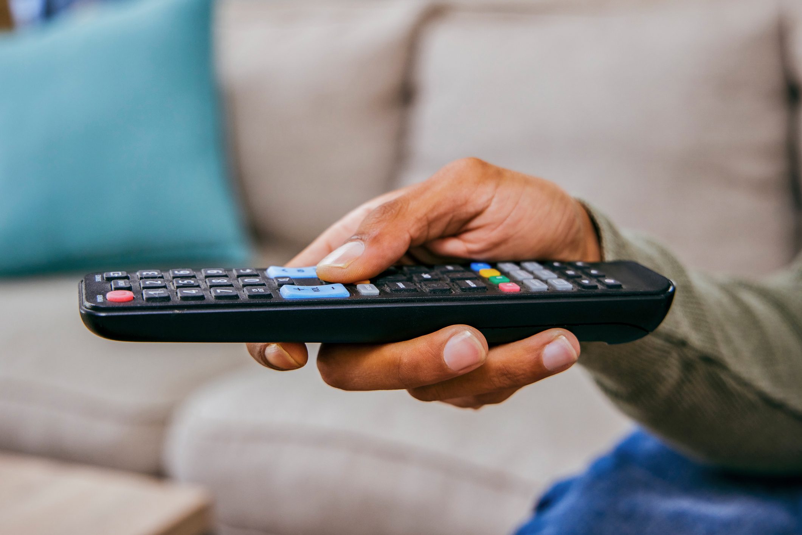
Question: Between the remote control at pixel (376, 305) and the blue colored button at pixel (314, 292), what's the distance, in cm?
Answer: 2.2 cm

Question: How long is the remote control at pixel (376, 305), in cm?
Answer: 20.7 cm

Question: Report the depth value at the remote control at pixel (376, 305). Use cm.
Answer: 37.1 cm

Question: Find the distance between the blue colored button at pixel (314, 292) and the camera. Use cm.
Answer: 37.3 cm

